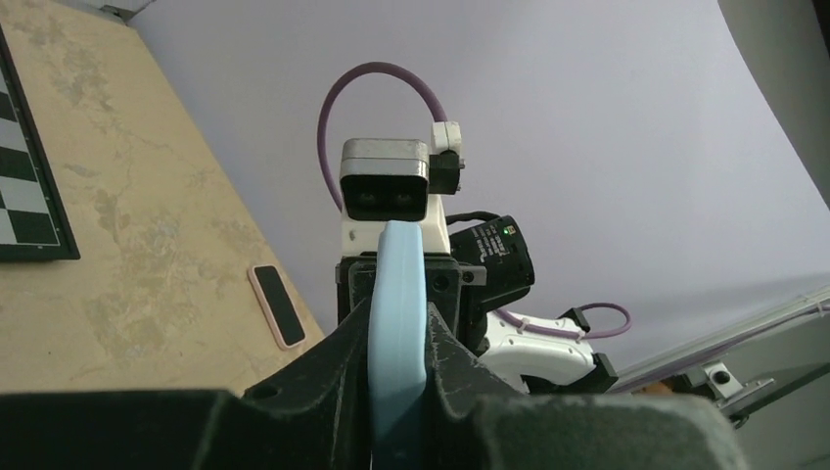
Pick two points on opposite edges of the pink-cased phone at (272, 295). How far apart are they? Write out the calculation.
Physical size ≈ 15.2 cm
Opposite edges: (260, 265), (294, 346)
Size in the image = sqrt((294 - 260)^2 + (346 - 265)^2) = 88 px
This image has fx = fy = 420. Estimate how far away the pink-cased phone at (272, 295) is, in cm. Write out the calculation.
Distance = focal length * physical size / size in the image = 420 * 15.2 / 88 = 72.5 cm
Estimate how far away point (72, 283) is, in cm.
42.7
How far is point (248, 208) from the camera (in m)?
0.82
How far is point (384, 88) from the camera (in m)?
0.75
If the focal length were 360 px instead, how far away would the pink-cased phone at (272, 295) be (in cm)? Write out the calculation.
Distance = focal length * physical size / size in the image = 360 * 15.2 / 88 = 62.2 cm
